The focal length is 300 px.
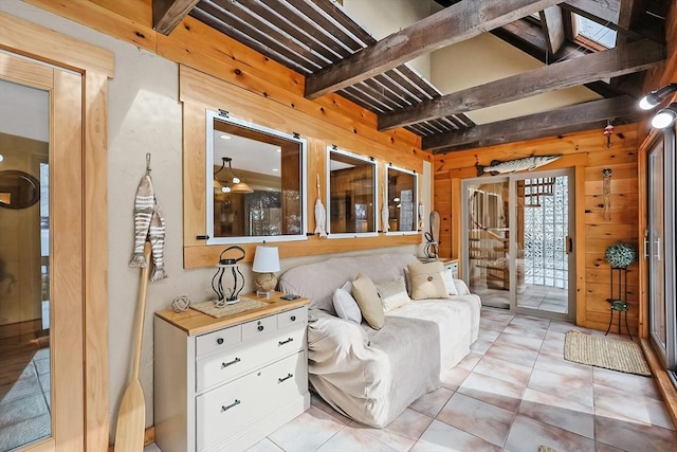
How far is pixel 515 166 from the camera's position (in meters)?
4.49

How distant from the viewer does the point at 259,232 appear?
2.58 meters

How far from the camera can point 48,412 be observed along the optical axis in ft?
5.23

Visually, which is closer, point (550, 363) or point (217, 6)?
point (217, 6)

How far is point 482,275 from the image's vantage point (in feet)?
16.9

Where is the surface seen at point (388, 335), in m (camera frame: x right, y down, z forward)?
(0.39, 0.84, 2.35)

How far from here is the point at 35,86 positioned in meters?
1.58

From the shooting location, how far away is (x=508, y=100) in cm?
290

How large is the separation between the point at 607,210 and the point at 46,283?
5510mm

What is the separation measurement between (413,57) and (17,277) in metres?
2.72

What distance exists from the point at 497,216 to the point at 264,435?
4523 millimetres

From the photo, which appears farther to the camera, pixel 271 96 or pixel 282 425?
pixel 271 96

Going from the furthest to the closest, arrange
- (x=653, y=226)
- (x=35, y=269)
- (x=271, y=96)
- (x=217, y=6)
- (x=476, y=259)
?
(x=476, y=259)
(x=653, y=226)
(x=271, y=96)
(x=217, y=6)
(x=35, y=269)

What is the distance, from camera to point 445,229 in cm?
533

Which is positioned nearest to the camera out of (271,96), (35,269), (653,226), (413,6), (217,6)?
(35,269)

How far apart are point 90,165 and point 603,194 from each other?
17.4 ft

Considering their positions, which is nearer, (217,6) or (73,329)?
(73,329)

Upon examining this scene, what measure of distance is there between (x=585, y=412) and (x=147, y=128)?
141 inches

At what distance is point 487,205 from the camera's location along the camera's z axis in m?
5.06

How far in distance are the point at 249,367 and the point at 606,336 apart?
4.21m

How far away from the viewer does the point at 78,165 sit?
5.56ft

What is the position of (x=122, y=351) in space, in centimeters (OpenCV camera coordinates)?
(-130, 76, 183)

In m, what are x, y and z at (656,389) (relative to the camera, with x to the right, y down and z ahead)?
(2.59, 1.33, 2.48)
